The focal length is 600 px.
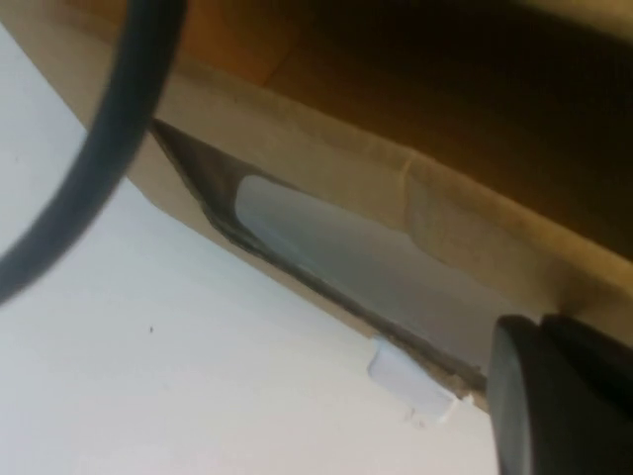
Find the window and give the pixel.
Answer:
(326, 242)

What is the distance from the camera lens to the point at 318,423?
384mm

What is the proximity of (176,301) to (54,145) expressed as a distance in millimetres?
198

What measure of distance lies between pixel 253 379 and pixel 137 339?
9.2 centimetres

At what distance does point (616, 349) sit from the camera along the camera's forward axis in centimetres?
9.3

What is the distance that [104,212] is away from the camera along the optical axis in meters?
0.485

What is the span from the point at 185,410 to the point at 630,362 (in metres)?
0.352

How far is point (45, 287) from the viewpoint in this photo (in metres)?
0.463

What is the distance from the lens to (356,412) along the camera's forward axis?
38.3cm

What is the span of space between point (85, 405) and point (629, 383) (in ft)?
1.298

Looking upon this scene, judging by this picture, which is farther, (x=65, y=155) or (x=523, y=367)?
(x=65, y=155)

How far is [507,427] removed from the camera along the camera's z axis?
10.5 cm

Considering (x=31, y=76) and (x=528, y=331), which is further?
(x=31, y=76)

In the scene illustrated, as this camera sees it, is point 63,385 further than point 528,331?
Yes

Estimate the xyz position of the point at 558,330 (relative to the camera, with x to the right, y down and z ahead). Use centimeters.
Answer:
(4.2, 1.4, 10.1)

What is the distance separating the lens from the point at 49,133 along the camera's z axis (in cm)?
53.2

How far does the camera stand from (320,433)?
381mm

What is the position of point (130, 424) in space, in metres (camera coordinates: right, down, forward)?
(-0.120, 0.121, 0.404)
